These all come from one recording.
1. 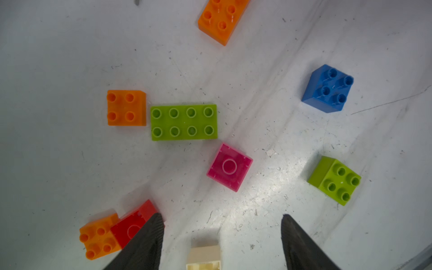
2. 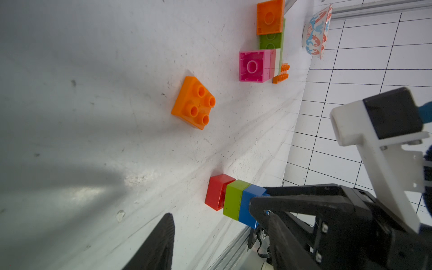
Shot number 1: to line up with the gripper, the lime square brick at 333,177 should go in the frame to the left.
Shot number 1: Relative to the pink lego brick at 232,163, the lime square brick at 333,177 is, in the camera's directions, 3.7 inches to the right, 0.5 inches down and 0.2 inches forward.
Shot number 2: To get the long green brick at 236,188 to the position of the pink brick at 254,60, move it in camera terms 0.8 inches to the right, 5.4 inches up and 0.1 inches forward.
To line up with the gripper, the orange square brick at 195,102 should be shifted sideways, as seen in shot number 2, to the right.
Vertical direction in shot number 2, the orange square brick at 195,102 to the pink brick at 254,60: up.
